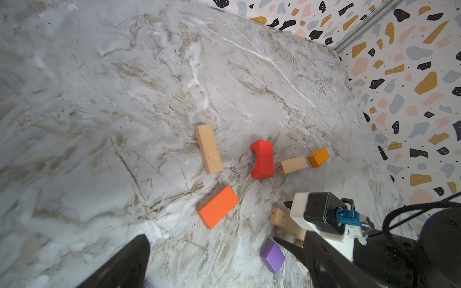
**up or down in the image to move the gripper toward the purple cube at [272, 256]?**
Down.

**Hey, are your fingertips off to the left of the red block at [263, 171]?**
Yes.

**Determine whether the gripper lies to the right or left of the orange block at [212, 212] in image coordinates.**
Right.

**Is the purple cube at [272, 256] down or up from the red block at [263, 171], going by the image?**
Down.

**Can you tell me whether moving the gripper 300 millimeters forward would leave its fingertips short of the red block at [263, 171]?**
No.

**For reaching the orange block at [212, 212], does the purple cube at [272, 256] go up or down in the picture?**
Up.

